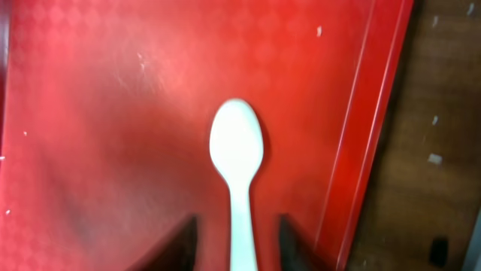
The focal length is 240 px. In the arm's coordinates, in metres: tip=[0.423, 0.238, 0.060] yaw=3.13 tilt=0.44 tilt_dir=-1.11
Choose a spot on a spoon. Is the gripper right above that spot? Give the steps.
Spoon: at (236, 145)
Spot straight below the gripper: (259, 184)
Error right in the image ≈ -0.013 m
Error up in the image ≈ 0.026 m
Image right, in the arm's axes = (cos(yaw), sin(yaw)) = (cos(3.13), sin(3.13)) = (-1.000, 0.012)
Image up, in the arm's axes = (-sin(yaw), cos(yaw)) = (-0.012, -1.000)
Move = error right * image right + error up * image up = -0.013 * (-1.000, 0.012) + 0.026 * (-0.012, -1.000) = (0.013, -0.026) m
Goal = tip + move = (0.423, 0.238) + (0.013, -0.026) = (0.436, 0.212) m
Distance to move = sqrt(0.013^2 + (-0.026)^2) = 0.029 m
Lined up (within 0.02 m)? 0.029 >= 0.02, so no
